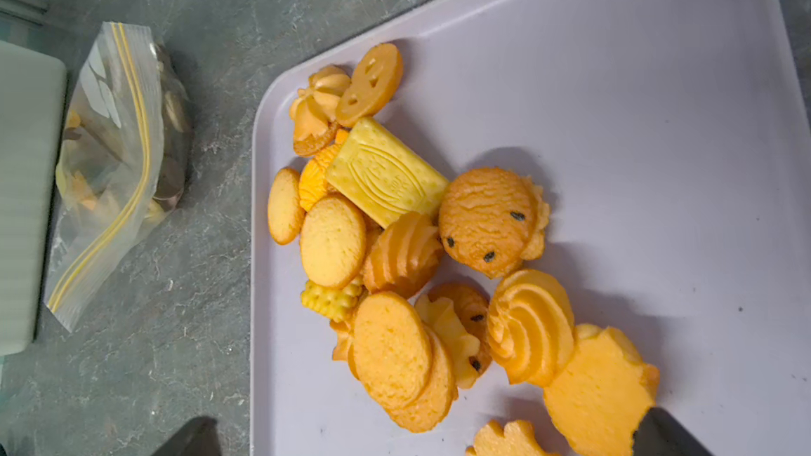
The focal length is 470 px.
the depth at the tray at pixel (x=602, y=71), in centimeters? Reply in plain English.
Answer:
Along the camera's viewing axis, the tray at pixel (x=602, y=71) is 19 centimeters out.
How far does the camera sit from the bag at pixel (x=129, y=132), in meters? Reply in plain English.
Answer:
The camera is separated from the bag at pixel (x=129, y=132) by 0.30 meters.
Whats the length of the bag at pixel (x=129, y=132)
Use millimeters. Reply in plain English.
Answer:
At its longest, the bag at pixel (x=129, y=132) measures roughly 140 millimeters.
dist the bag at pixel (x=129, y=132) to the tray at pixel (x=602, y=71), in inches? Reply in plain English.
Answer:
The direct distance between the bag at pixel (x=129, y=132) and the tray at pixel (x=602, y=71) works out to 11 inches.
